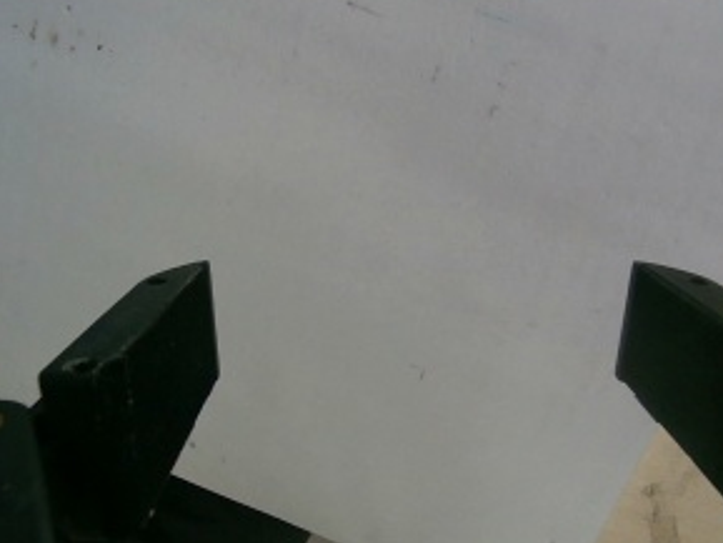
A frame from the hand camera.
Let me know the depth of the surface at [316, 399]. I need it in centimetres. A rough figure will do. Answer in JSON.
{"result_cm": 26}
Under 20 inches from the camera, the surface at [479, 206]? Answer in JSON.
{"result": true}
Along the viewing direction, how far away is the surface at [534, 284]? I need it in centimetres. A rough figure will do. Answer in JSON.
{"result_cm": 23}
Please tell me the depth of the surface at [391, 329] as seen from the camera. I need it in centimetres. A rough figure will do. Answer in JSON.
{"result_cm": 24}
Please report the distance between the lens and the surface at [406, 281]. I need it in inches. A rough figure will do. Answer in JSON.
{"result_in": 9}
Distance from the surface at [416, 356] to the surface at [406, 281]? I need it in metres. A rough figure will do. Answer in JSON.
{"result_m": 0.03}
